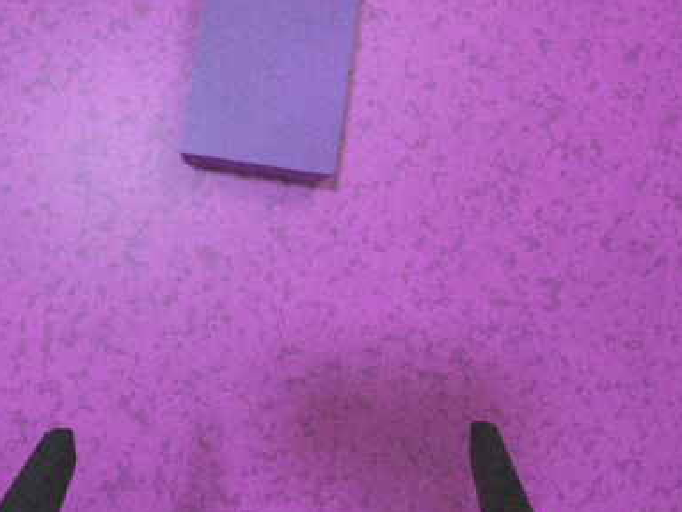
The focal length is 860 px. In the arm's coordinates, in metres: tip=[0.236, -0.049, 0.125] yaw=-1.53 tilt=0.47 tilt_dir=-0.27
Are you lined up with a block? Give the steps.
Block: at (276, 32)
Spot straight below the gripper: (232, 325)
Offset right in the picture ≈ 0.013 m
Offset up in the picture ≈ 0.093 m
Picture right, in the arm's axes = (cos(yaw), sin(yaw)) = (cos(-1.53), sin(-1.53)) = (0.041, -0.999)
Picture up, in the arm's axes = (-sin(yaw), cos(yaw)) = (0.999, 0.041)
Move = offset right · picture right + offset up · picture up = 0.013 · (0.041, -0.999) + 0.093 · (0.999, 0.041) = (0.093, -0.009) m
Goal = tip + move = (0.236, -0.049) + (0.093, -0.009) = (0.329, -0.058) m
Distance to move = √(0.093² + (-0.009)²) = 0.093 m
Lined up (within 0.02 m)? 0.093 ≥ 0.02, so no
